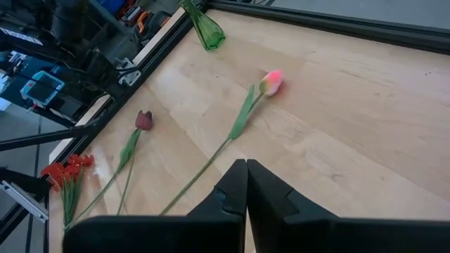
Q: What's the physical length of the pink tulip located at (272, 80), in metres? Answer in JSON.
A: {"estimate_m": 0.043}
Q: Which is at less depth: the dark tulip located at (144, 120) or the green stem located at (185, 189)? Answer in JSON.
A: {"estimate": "green stem"}
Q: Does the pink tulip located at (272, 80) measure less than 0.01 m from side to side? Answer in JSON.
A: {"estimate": false}
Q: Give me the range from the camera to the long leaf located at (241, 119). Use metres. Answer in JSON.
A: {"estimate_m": 0.393}
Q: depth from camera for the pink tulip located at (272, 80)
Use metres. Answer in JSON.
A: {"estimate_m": 0.366}
